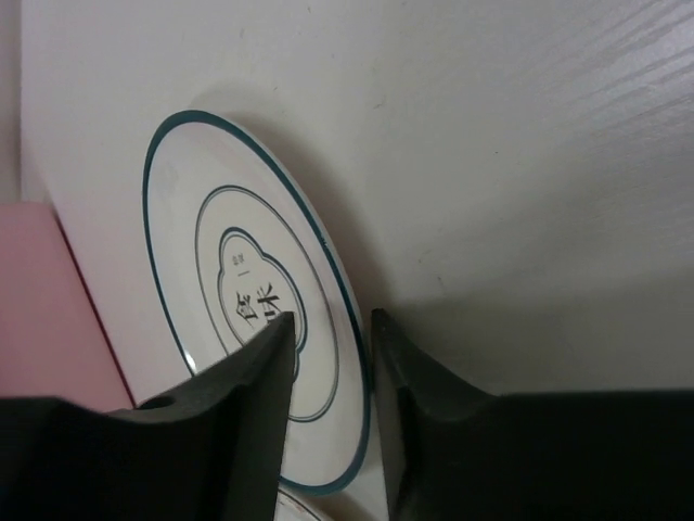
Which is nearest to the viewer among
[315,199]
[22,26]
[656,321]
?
[656,321]

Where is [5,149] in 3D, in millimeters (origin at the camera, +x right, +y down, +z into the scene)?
(-491, -164, 607)

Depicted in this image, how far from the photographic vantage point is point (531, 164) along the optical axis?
93mm

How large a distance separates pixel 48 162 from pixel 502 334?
1.702 ft

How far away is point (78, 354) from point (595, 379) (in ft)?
1.804

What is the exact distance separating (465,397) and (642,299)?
4.4 cm

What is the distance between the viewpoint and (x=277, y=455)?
10.4 cm

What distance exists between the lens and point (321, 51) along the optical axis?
0.126m

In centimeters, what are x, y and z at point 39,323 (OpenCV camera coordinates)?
(-34.9, 6.8, 47.8)

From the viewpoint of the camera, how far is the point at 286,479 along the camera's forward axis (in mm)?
212

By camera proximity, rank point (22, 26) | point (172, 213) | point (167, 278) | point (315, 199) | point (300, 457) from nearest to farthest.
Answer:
1. point (315, 199)
2. point (300, 457)
3. point (172, 213)
4. point (167, 278)
5. point (22, 26)

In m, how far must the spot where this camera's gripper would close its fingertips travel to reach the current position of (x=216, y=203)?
0.079

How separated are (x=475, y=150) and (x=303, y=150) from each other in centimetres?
6.3

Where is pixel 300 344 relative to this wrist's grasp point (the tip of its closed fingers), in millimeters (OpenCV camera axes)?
(-14, 13, 23)

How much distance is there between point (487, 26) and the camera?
9.1 cm

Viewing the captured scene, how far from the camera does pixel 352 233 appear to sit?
0.451 ft

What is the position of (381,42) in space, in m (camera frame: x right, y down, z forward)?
(0.008, -0.057, 0.111)

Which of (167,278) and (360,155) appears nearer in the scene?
(360,155)

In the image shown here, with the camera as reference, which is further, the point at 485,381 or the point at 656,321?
the point at 485,381

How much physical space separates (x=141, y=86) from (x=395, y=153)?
176 mm

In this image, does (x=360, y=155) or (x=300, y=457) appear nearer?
(x=360, y=155)

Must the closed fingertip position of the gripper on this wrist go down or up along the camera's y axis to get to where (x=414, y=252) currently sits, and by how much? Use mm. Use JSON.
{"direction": "up", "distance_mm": 22}

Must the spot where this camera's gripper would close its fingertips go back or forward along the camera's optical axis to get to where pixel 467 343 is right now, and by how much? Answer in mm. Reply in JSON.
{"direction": "back", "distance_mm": 29}

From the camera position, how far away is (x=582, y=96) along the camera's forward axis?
83 millimetres

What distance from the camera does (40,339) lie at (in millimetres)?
474

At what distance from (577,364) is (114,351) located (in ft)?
1.738

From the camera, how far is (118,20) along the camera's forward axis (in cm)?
22.1
